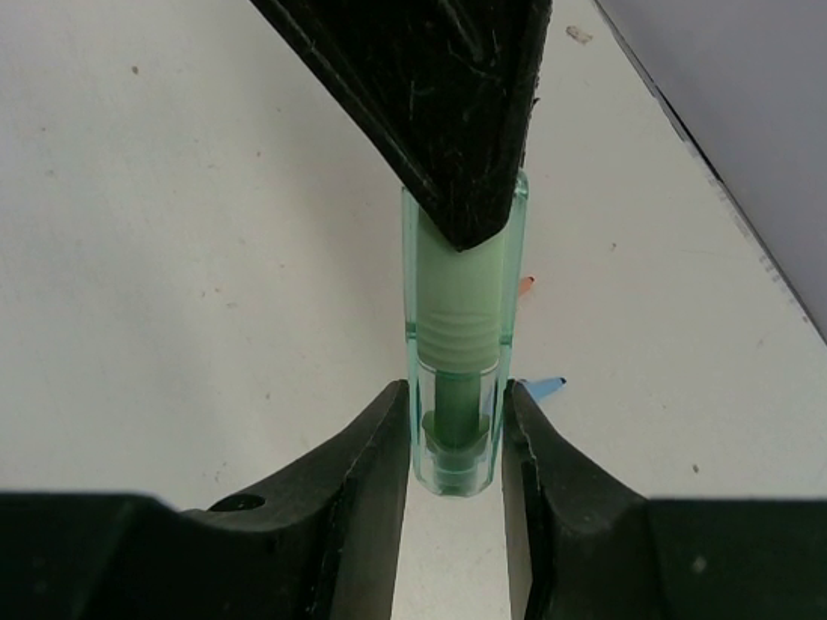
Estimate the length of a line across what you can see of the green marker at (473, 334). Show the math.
True size ~ 2.5 cm
Edges: (407, 334), (511, 334)
Size in pixels = 511 - 407 = 104 px
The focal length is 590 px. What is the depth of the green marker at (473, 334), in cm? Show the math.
Distance = focal length * true size / size in pixels = 590 * 2.5 / 104 = 14.2 cm
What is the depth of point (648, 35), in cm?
67.7
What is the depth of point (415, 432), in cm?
14.3
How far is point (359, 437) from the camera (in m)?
0.104
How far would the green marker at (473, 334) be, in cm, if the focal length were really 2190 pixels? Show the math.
Distance = focal length * true size / size in pixels = 2190 * 2.5 / 104 = 52.6 cm
